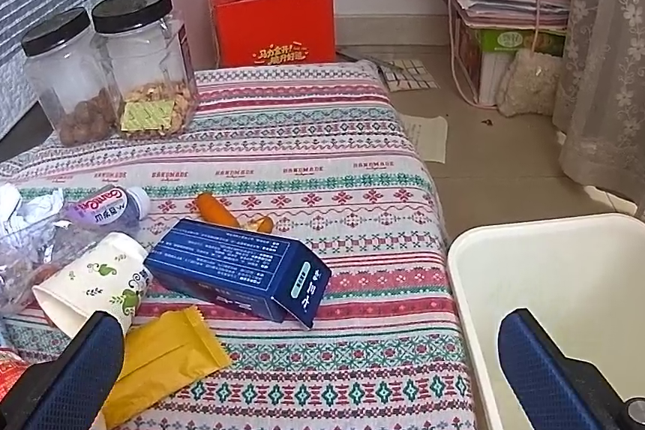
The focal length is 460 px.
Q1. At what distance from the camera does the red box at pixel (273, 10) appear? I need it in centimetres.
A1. 92.2 centimetres

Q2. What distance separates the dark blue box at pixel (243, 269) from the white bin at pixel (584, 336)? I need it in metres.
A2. 0.386 metres

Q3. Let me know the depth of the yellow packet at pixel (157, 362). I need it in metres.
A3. 0.291 metres

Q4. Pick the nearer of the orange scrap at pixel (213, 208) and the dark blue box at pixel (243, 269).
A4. the dark blue box

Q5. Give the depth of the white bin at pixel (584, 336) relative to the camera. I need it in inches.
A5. 17.1 inches

